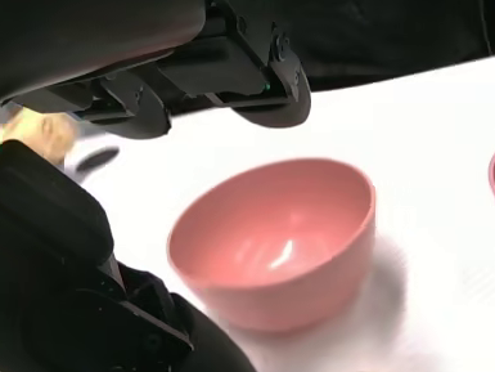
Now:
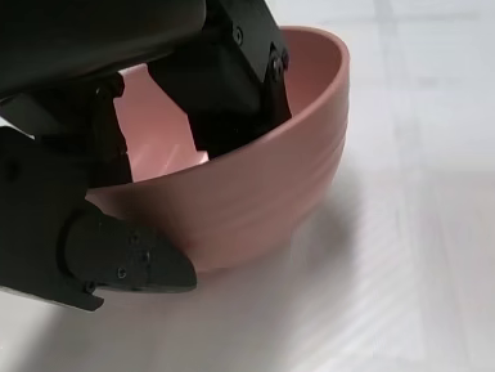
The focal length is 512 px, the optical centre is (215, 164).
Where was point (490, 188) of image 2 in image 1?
out of view
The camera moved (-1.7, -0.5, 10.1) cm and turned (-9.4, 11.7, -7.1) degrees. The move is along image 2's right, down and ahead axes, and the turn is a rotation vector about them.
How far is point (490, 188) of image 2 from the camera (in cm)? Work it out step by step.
Same point in image 1: out of view, so can't triangulate
Depth by eye ≈ 21.3 cm
